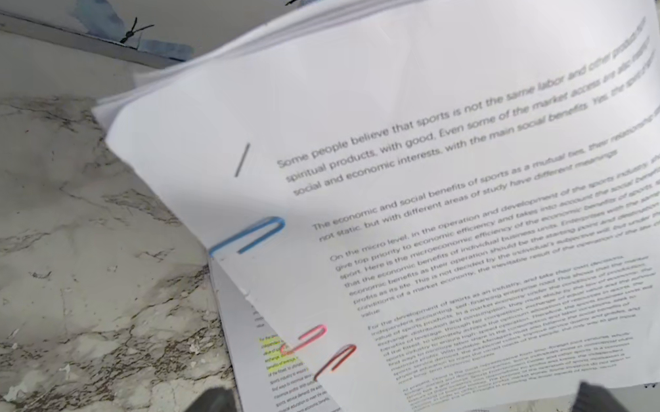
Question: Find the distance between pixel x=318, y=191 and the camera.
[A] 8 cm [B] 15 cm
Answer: B

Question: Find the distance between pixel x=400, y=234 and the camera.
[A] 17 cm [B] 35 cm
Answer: A

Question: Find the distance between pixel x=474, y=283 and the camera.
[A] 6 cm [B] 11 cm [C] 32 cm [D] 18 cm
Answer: D

